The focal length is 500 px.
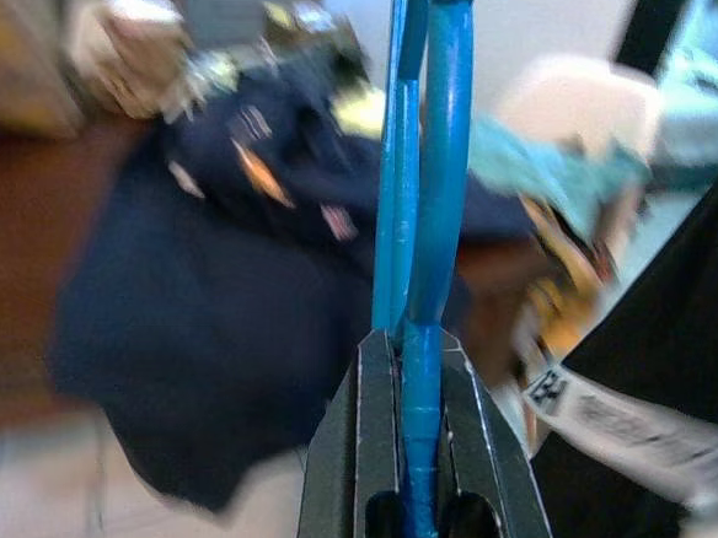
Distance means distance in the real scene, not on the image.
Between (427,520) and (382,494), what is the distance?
1.1cm

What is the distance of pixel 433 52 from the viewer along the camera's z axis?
7.1cm

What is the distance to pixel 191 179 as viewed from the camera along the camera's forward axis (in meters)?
0.373

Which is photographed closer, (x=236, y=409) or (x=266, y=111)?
(x=236, y=409)

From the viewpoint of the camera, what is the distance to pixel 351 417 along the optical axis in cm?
7.7

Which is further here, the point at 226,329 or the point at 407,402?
the point at 226,329

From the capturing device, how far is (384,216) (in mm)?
129

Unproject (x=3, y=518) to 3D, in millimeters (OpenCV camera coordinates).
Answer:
(-577, 406, 816)

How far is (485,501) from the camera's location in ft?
0.209

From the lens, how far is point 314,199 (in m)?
0.357

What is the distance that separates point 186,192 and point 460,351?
13.85 inches

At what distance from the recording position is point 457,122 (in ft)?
0.229

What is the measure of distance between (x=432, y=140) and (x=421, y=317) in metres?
0.027

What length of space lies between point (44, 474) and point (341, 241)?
2.672 feet

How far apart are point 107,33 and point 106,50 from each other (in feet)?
0.073

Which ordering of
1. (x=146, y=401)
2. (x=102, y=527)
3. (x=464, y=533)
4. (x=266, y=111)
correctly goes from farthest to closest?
1. (x=102, y=527)
2. (x=266, y=111)
3. (x=146, y=401)
4. (x=464, y=533)

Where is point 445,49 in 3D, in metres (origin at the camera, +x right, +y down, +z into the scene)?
(0.012, -0.031, 0.069)

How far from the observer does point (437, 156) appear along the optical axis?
71 millimetres

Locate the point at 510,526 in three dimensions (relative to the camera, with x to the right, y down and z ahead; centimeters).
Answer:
(1.9, 3.2, 6.1)

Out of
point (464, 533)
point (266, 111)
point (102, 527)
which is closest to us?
point (464, 533)

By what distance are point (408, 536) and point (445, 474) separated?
10mm

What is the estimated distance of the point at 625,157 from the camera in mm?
739

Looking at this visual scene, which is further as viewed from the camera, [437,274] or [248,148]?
[248,148]
